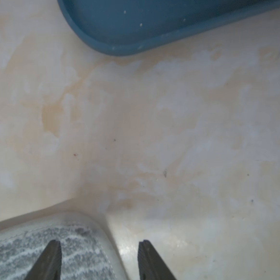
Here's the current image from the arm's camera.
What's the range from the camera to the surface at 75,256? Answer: ~10.7 centimetres
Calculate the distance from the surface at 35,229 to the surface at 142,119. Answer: ~10.4 centimetres
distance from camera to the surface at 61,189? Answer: ~10.2 centimetres
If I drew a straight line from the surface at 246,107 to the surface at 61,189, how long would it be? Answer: ~12.8 centimetres
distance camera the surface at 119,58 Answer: ~10.2 centimetres
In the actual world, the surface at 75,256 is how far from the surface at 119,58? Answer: ~13.0 centimetres
